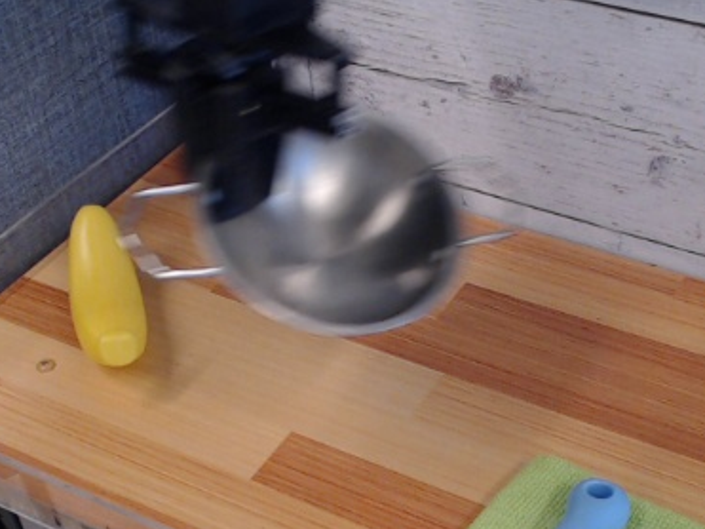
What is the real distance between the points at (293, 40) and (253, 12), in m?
0.017
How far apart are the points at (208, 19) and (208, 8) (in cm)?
0.4
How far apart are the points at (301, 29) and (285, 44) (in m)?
0.016
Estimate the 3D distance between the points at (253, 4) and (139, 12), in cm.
4.7
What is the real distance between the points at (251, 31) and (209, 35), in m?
0.014
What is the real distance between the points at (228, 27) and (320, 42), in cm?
3.0
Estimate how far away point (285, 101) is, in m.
0.385
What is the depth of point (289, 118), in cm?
38.8
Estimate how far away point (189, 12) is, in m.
0.381
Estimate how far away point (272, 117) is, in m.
0.392
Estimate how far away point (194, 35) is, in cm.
38.1
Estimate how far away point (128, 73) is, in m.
0.421
